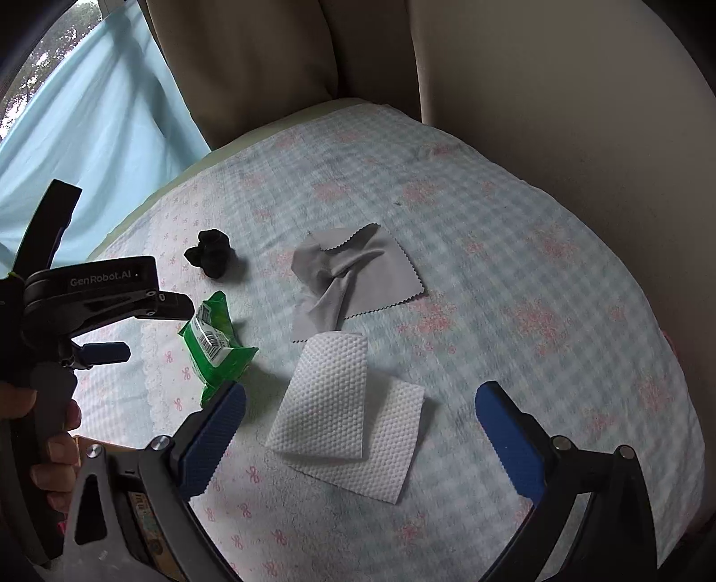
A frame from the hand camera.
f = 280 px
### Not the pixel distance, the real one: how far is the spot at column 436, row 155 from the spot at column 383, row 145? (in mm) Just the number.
83

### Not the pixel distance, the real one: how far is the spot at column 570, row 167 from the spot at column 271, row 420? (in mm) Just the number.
551

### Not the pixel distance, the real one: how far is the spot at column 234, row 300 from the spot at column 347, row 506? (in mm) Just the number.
231

